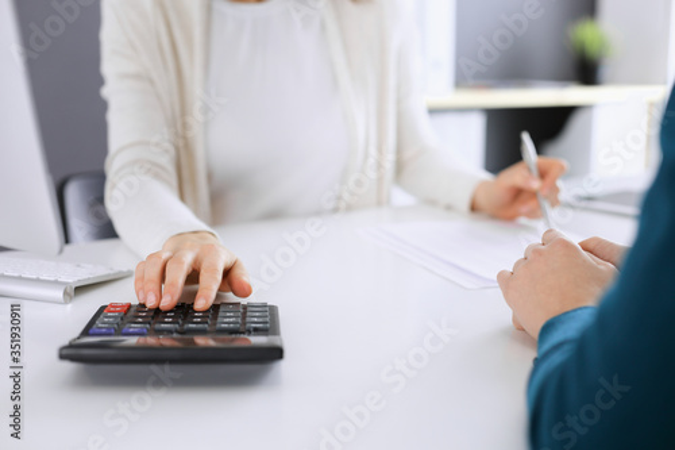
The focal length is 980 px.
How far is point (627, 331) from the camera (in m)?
0.64
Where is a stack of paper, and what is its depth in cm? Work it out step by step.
Pixel: (458, 247)
Endpoints: (363, 235), (540, 241)
Span in pixels = √((540 - 363)² + (241 - 235)²) = 177 px
Actual span ≈ 19.8 cm
Depth = focal length × actual span / span in pixels = 980 × 19.8 / 177 = 109.6 cm
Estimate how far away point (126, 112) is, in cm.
119.0
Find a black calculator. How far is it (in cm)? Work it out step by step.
Pixel: (178, 335)
Endpoints: (60, 349), (278, 330)
Span in pixels = √((278 - 60)² + (349 - 330)²) = 219 px
Actual span ≈ 17.6 cm
Depth = focal length × actual span / span in pixels = 980 × 17.6 / 219 = 78.8 cm
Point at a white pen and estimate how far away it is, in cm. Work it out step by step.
Pixel: (533, 169)
Endpoints: (523, 131), (550, 229)
Span in pixels = √((550 - 523)² + (229 - 131)²) = 102 px
Actual span ≈ 12.3 cm
Depth = focal length × actual span / span in pixels = 980 × 12.3 / 102 = 118.2 cm
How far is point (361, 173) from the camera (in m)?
1.44
